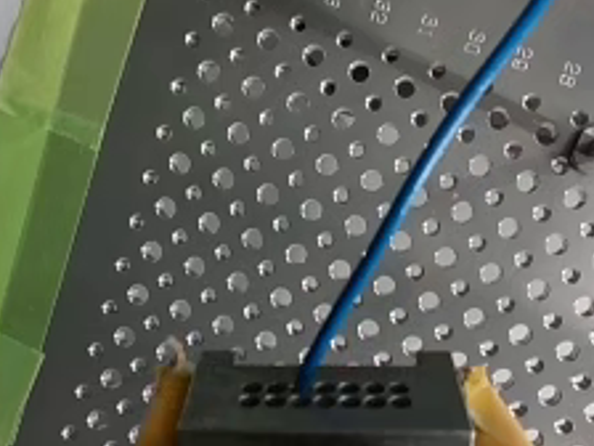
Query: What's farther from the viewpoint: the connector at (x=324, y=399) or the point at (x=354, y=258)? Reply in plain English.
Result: The point at (x=354, y=258) is further.
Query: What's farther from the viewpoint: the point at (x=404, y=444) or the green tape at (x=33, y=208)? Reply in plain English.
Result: The green tape at (x=33, y=208) is further.
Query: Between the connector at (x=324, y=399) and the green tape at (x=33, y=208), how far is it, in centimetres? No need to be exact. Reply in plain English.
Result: It comes to 26 cm.
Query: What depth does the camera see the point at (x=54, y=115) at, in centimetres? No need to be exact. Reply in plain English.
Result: Roughly 35 cm from the viewpoint.
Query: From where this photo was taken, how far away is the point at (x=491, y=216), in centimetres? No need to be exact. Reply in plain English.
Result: 33 cm or so.
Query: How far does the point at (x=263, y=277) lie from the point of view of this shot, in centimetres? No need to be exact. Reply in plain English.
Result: Around 34 cm.
